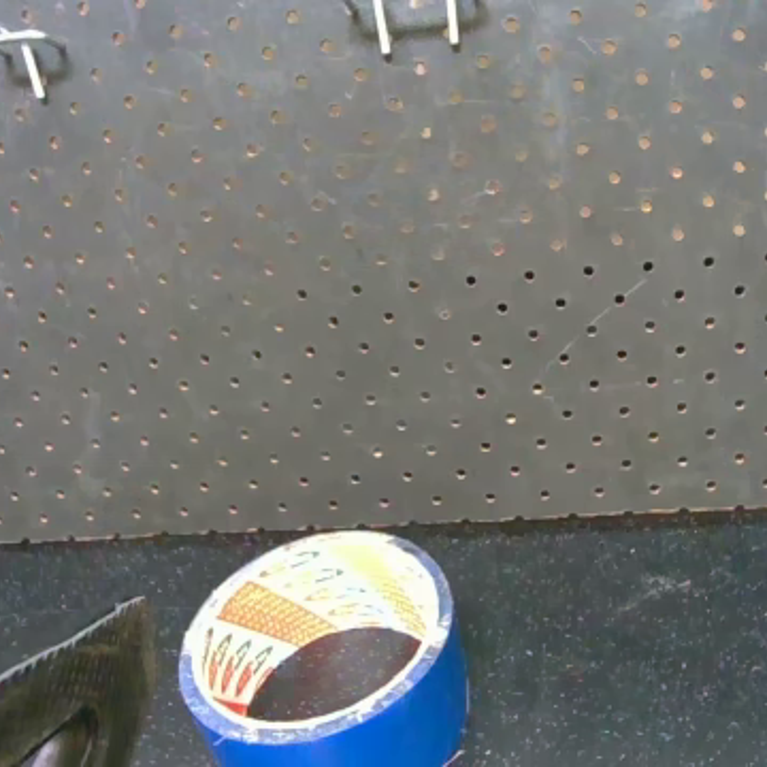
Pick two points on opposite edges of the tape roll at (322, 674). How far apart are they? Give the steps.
Physical size ≈ 9.2 cm
Edges: (182, 648), (461, 648)
Size in pixels = 461 − 182 = 279 px
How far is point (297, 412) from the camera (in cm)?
33.2
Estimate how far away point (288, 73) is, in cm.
29.1
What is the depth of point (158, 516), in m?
0.356
